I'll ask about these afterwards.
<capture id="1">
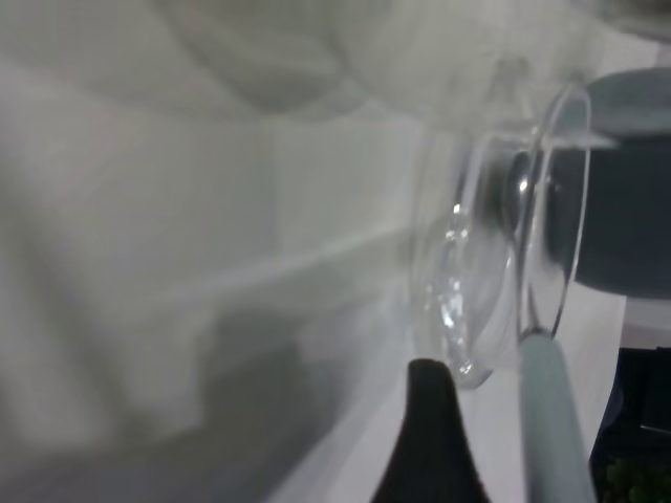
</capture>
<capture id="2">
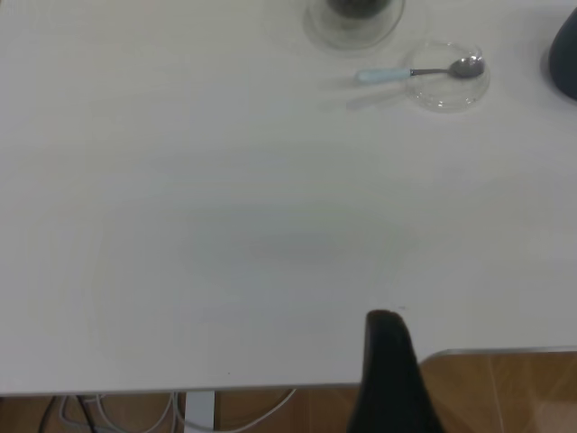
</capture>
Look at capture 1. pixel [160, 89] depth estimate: 8.4 cm
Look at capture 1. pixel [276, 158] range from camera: 10.9 cm
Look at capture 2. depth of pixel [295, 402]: 132.6 cm
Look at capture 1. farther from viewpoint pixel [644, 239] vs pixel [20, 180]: pixel [644, 239]
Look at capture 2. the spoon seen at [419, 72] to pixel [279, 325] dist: 30.4 cm
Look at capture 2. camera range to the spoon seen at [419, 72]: 58.0 cm
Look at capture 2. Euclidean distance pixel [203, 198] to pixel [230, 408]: 93.6 cm
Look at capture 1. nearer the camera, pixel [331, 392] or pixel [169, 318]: pixel [169, 318]
